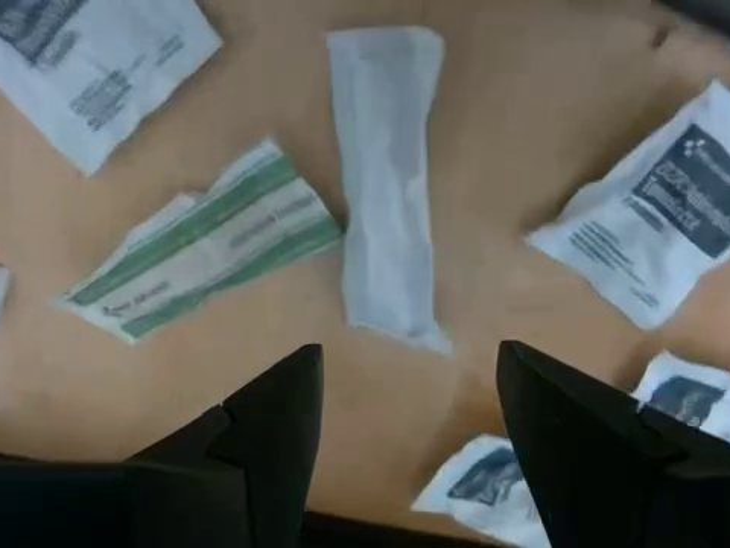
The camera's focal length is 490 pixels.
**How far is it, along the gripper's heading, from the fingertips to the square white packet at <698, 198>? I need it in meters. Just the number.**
0.026

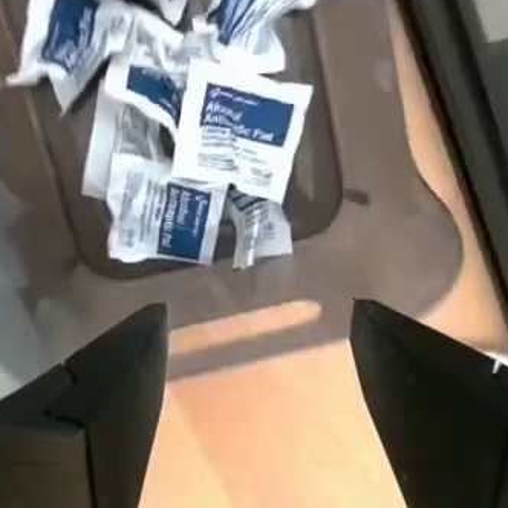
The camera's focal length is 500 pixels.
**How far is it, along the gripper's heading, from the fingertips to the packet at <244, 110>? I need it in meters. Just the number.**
0.104

